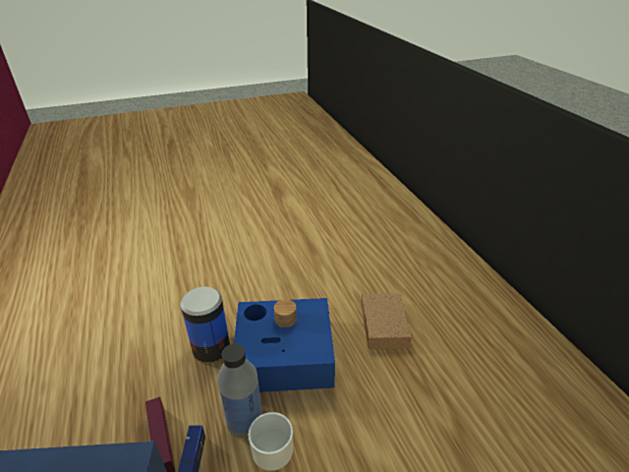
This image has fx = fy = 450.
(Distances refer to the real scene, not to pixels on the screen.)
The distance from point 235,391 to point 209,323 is 15.1 cm.
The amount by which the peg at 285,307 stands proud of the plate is 2.9 cm.
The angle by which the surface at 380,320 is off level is 0°.
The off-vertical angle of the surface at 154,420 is 90°.
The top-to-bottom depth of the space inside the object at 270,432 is 4.1 cm.
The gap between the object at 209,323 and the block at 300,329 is 1.6 cm.
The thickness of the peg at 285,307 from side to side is 3.7 cm.
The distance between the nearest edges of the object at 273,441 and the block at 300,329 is 6.8 cm.
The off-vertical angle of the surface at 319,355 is 90°.
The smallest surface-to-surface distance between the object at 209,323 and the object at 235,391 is 9.9 cm.
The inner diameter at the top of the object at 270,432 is 5.6 cm.
